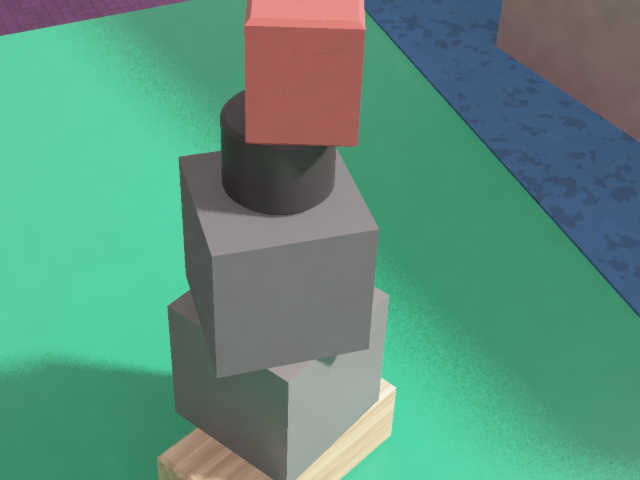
What is the distance between the camera and the block at x=303, y=71? Round it.
10 in.
Determine whether pixel x=86, y=465 is positioned farther from the camera than pixel x=355, y=283. Write 1 for yes and 0 for no.
1
Give an estimate of the distance between the block at x=303, y=71 and pixel x=585, y=126. Round it.
12 in.
Tell me the distance from the viewpoint to pixel x=599, y=45. Round it.
20 in.
Depth to pixel x=305, y=33, please. Round it.
10 in.
